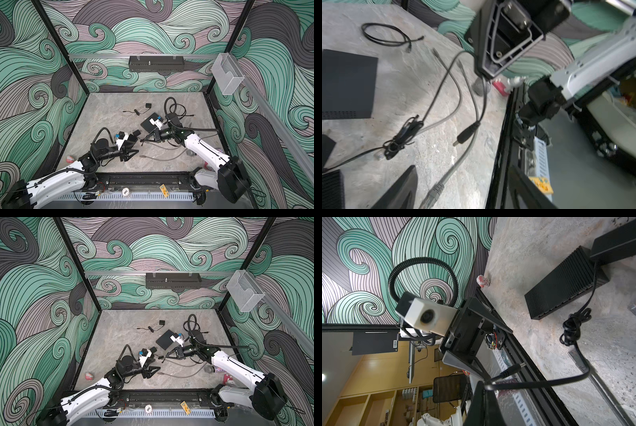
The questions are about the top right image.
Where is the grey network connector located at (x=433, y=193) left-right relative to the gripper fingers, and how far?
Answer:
left 4.5 cm
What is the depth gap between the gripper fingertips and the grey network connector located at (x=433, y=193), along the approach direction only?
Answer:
6.3 cm
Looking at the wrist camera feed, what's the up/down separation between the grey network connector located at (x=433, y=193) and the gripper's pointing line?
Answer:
down 14.2 cm
